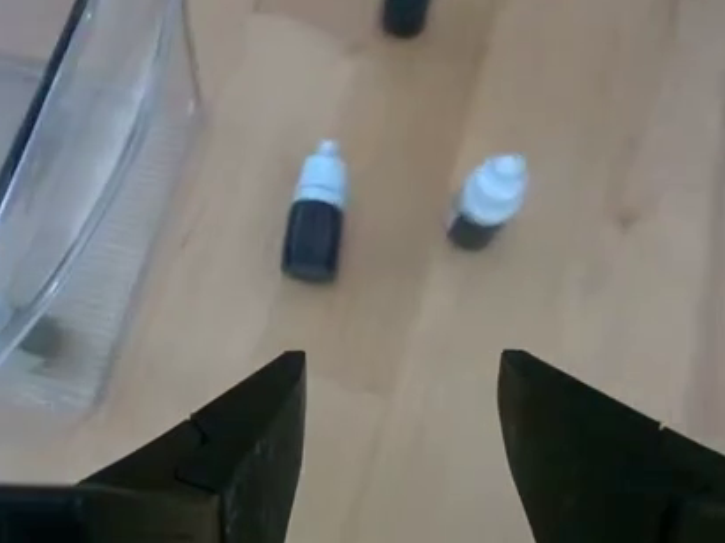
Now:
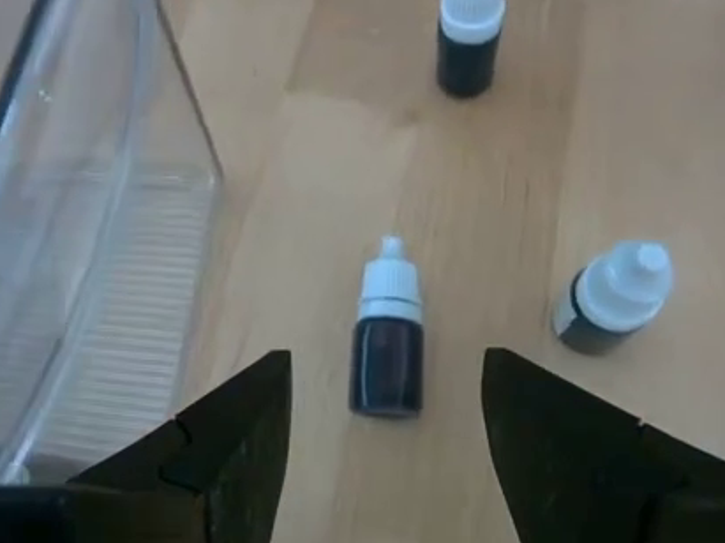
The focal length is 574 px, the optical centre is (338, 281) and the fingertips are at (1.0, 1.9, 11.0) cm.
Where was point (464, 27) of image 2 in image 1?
out of view
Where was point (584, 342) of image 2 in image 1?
[465, 237]
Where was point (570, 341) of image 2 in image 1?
[455, 237]
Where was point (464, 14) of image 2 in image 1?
out of view
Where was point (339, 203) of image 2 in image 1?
[288, 109]
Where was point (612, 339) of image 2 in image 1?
[485, 236]
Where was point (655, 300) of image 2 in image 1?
[512, 199]
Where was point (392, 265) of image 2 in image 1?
[327, 161]
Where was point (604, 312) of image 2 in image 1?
[479, 210]
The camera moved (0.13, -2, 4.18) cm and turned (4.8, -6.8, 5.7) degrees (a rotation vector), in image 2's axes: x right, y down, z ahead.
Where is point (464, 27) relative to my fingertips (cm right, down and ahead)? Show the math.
Same point in image 1: out of view, so can't triangulate
Estimated depth ≈ 16.4 cm
Right of the camera = (x - centre x) * depth / focal length = (464 - 338) * 16.4 / 574 = 3.6 cm
Down from the camera = (y - centre y) * depth / focal length = (27 - 281) * 16.4 / 574 = -7.3 cm
Offset = (right, down, depth) - fingertips = (3.6, -7.3, 16.4) - (1.0, 1.9, 11.0) = (2.6, -9.2, 5.4) cm
Between the fingers? no
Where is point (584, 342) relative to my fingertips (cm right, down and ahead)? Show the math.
Same point in image 1: (465, 237)
Lens distortion: small
With the camera's turn undone = (465, 237) rotated by (-4.8, 6.8, -5.7) degrees = (535, 268)
Shift in y = 268 - 342 = -74 px
Pixels from centre = 268 - 281 = -13 px
Depth = (focal length * move down - pixels from centre * move ahead) / shift = (574 * (-2) - (-13) * 4.18) / (-74) = (-1148 - (-54.34)) / (-74) = -1093.66 / (-74) = 14.8 cm
Right of the camera = (x - centre x) * depth / focal length = (584 - 338) * 14.8 / 574 = 6.3 cm
Down from the camera = (y - centre y) * depth / focal length = (342 - 281) * 14.8 / 574 = 1.6 cm
Offset = (right, down, depth) - fingertips = (6.3, 1.6, 14.8) - (1.0, 1.9, 11.0) = (5.3, -0.3, 3.8) cm
Between the fingers? no
